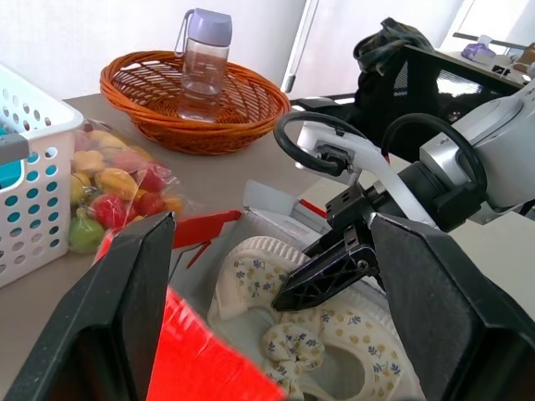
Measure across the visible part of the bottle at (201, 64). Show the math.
True size ~ 5.9 cm
Endpoints: (184, 62), (225, 69)
Size in pixels = sqrt((225 - 184)**2 + (69 - 62)**2) = 42 px
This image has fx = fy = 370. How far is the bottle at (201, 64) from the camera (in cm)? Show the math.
Depth = focal length * true size / size in pixels = 370 * 5.9 / 42 = 52.0 cm
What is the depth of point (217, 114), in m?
0.58
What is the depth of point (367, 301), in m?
0.24
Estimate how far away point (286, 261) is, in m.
0.24
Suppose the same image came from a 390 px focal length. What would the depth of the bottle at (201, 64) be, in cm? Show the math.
Depth = focal length * true size / size in pixels = 390 * 5.9 / 42 = 54.8 cm
